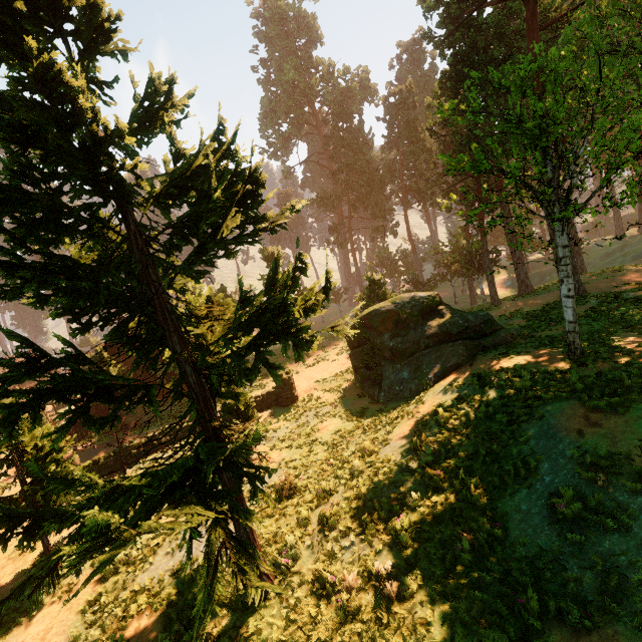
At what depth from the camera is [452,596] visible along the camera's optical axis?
6531mm

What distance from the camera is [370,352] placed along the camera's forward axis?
17562 millimetres

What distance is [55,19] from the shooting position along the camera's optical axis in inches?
220

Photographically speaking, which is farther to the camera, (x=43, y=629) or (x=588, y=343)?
(x=588, y=343)

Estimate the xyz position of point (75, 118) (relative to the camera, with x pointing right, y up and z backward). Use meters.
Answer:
(-3.51, 2.89, -4.59)

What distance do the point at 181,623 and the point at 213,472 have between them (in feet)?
18.8

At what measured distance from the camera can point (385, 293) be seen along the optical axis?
2219 centimetres

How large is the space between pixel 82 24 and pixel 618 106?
12.9m

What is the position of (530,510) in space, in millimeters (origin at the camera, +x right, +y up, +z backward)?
(4739, -4285, -7273)

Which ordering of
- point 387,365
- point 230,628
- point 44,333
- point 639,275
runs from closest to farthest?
point 230,628, point 387,365, point 639,275, point 44,333

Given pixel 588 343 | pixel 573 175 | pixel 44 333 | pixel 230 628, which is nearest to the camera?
pixel 230 628

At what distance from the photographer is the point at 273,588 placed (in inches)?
130

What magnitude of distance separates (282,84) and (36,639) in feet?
185

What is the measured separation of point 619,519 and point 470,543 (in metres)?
2.86

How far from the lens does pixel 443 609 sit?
20.8ft

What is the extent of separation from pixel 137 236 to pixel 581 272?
120ft

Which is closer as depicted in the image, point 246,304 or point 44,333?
point 246,304

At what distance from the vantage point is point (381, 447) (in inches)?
478

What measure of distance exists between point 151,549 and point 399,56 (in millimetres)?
75912

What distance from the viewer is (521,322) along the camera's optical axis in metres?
21.0

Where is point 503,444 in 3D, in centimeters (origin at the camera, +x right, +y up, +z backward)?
(528, -359, -930)

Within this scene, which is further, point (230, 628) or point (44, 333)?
point (44, 333)

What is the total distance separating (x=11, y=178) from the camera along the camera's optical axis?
5273 mm
